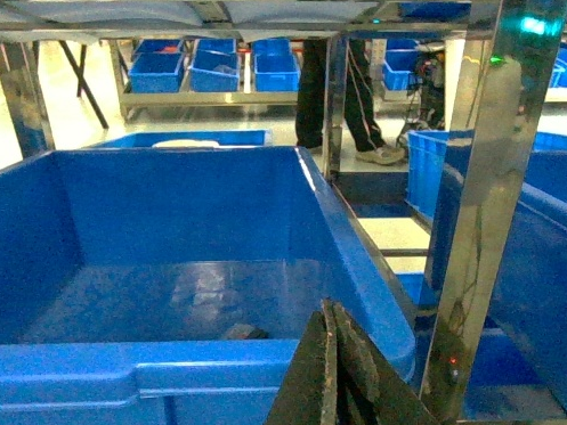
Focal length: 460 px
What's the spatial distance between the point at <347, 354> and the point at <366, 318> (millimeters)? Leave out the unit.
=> 145
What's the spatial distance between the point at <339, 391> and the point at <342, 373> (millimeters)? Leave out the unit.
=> 5
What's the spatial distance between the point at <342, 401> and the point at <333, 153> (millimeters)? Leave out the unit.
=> 1005
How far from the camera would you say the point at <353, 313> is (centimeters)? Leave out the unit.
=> 25
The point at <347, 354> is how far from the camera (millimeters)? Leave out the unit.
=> 81
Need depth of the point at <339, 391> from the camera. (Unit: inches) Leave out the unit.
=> 3
